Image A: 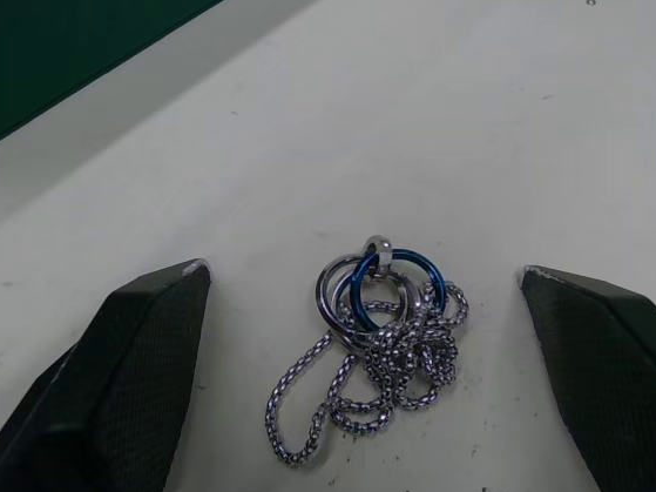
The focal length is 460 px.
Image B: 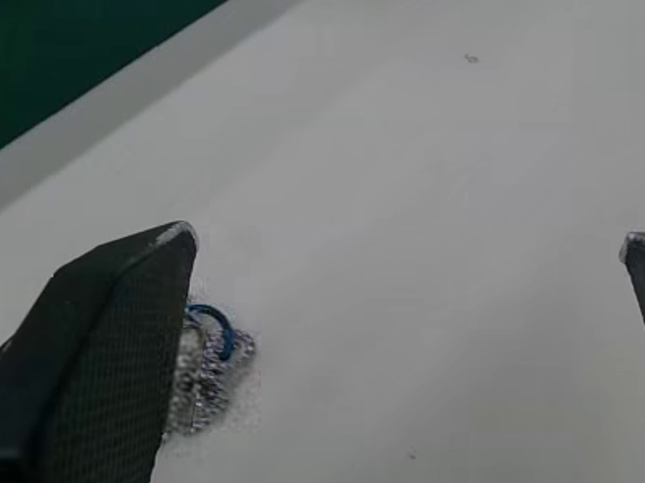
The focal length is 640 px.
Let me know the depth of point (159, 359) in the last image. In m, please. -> around 0.087 m
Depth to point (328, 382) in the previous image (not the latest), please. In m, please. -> around 0.093 m
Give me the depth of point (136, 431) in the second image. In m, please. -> around 0.077 m
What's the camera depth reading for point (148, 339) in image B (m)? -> around 0.082 m
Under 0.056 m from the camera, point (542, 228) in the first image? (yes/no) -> no
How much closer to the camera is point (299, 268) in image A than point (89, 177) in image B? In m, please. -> 0.105 m
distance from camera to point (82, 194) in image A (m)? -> around 0.113 m
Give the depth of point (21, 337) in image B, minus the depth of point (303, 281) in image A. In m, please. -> -0.037 m
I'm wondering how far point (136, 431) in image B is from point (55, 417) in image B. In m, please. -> around 0.018 m
